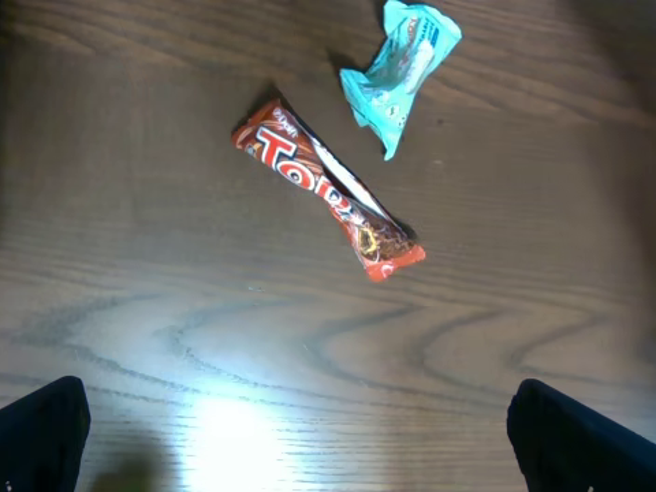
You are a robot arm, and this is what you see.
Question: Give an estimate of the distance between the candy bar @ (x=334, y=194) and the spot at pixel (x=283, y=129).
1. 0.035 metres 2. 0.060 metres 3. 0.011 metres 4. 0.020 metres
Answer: 2

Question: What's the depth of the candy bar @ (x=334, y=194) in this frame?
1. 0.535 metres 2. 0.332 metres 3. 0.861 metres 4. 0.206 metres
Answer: 2

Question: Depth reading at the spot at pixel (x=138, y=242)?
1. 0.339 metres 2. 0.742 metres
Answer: 1

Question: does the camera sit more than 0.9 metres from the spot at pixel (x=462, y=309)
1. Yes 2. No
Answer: 2

